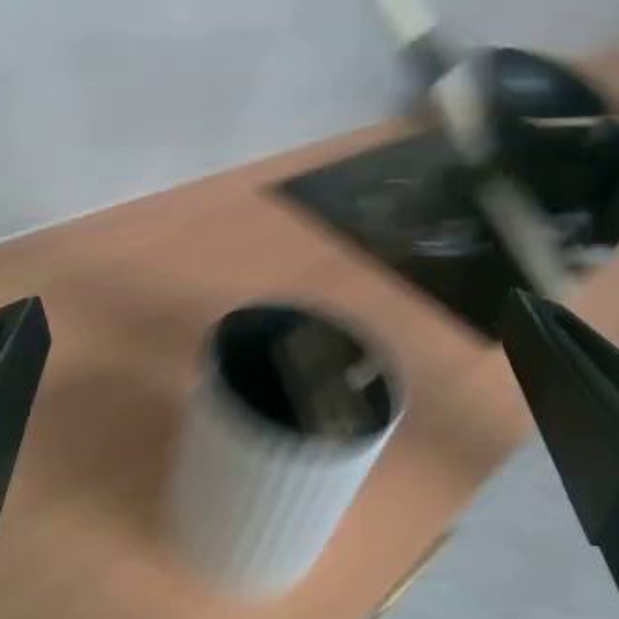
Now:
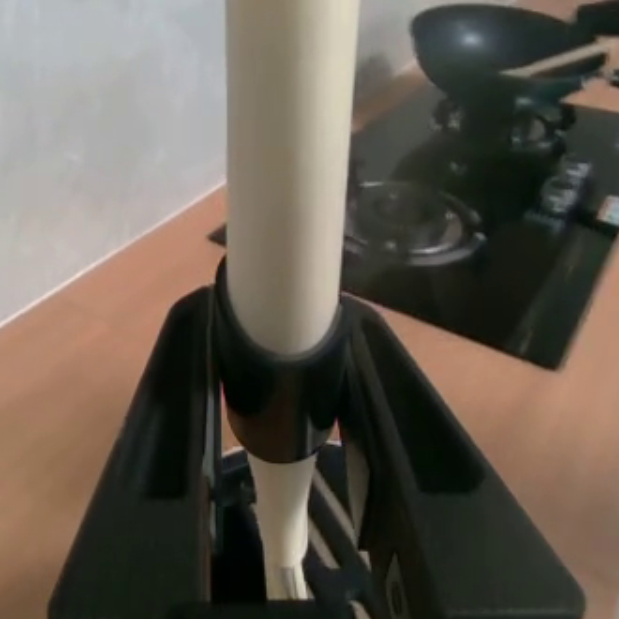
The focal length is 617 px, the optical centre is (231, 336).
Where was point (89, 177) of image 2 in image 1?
[162, 125]
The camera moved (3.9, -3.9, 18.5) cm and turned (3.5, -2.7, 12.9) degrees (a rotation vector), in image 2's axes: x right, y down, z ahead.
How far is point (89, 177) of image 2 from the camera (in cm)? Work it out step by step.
Match in image 1: (162, 125)
Lens distortion: small
Without the rotation = (162, 125) rotated by (-3.5, 2.7, -12.9) degrees = (152, 184)
Shift in x = 152 − 89 = 63 px
Pixels from centre = 152 − 231 = -79 px
Depth = (focal length × move right − pixels from centre × move ahead) ÷ shift = (617 × 3.9 − (-79) × 18.5) ÷ 63 = (2406.3 − (-1461.5)) ÷ 63 = 3867.8 ÷ 63 = 61.4 cm
